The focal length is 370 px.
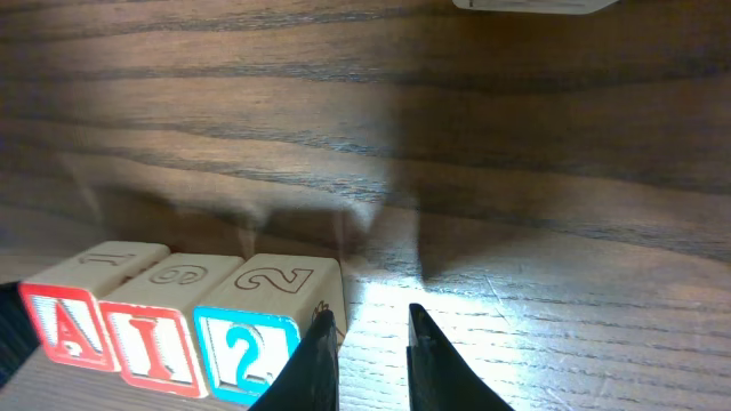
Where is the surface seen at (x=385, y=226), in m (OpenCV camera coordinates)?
(0.007, 0.006, 0.104)

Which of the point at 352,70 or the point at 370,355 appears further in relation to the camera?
the point at 370,355

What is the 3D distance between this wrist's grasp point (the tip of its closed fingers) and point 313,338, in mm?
22

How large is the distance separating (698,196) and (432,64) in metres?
0.07

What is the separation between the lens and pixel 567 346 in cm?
10.1

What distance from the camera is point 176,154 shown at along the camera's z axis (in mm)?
115

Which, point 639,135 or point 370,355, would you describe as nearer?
point 639,135

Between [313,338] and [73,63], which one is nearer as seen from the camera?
[313,338]

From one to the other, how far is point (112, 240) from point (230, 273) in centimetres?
5.9

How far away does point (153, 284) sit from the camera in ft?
0.35

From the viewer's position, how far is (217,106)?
0.348ft

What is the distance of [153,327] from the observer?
0.322 ft

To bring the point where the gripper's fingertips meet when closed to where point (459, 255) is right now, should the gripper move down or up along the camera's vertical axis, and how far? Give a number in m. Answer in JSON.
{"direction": "up", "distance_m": 0.021}

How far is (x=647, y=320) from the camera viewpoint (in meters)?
0.09

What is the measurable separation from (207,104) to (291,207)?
0.126 feet

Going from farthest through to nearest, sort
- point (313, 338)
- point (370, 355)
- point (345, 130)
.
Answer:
point (370, 355)
point (345, 130)
point (313, 338)

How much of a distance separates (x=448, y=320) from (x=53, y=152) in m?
0.15

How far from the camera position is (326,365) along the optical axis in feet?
0.25

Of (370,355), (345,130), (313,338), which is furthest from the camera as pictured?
(370,355)

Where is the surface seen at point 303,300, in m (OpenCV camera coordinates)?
(-0.014, 0.024, 0.091)

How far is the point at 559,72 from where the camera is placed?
8.1 centimetres

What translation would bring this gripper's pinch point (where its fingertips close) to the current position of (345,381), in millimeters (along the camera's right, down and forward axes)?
(-6, 26, 32)

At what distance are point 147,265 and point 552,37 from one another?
0.13 metres

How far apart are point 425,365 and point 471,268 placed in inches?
1.43

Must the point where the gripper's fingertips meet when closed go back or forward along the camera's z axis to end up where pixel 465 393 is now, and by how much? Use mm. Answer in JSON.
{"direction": "back", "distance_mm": 38}

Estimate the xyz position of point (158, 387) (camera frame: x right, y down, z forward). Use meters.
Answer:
(-0.059, 0.053, 0.106)

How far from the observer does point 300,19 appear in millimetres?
92
